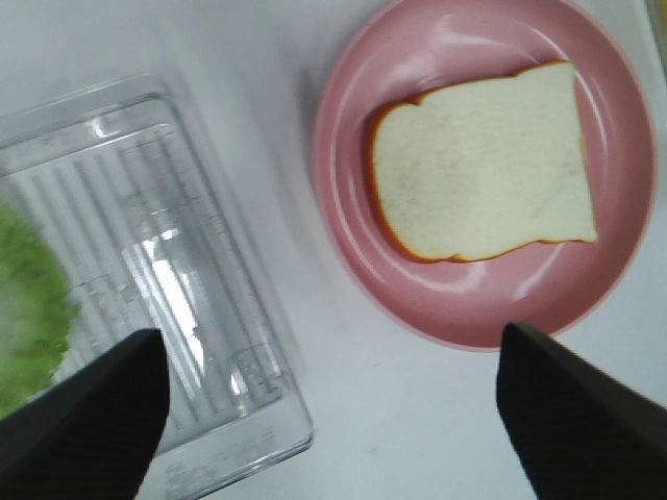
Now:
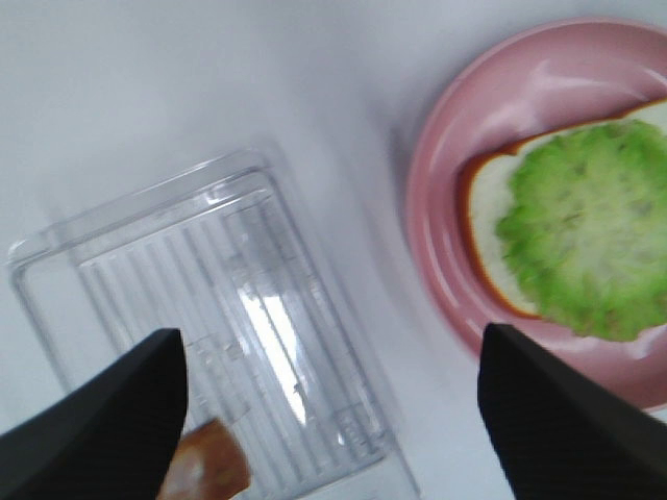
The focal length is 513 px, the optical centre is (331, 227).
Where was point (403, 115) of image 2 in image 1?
[314, 58]
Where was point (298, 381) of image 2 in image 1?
[197, 323]
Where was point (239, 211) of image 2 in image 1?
[138, 146]
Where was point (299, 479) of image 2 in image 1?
[196, 420]
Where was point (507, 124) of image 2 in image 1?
[411, 76]
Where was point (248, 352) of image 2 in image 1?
[145, 293]
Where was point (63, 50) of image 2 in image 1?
out of view
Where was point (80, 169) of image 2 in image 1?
out of view
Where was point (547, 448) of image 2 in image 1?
on the gripper
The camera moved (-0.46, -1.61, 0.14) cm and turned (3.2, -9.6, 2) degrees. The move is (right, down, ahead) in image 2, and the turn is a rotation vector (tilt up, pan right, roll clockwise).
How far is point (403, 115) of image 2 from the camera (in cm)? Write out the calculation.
Same point in image 1: (314, 58)
Lens distortion: small
Corrected for the turn = (314, 58) rotated by (-3.2, 9.6, -2) degrees = (395, 87)
Disparity in y = 87 - 115 = -28 px
Pixels from centre = 87 - 227 = -140 px
Depth = (focal length * move down - pixels from centre * move ahead) / disparity = (513 * (-1.61) - (-140) * 0.14) / (-28) = (-825.93 - (-19.6)) / (-28) = -806.33 / (-28) = 28.8 cm
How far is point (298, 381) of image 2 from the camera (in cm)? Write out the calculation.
Same point in image 1: (197, 323)
Lens distortion: small
Corrected for the turn = (197, 323) rotated by (-3.2, 9.6, -2) degrees = (289, 353)
Disparity in y = 353 - 381 = -28 px
Pixels from centre = 353 - 227 = 126 px
Depth = (focal length * move down - pixels from centre * move ahead) / disparity = (513 * (-1.61) - 126 * 0.14) / (-28) = (-825.93 - 17.64) / (-28) = -843.57 / (-28) = 30.1 cm
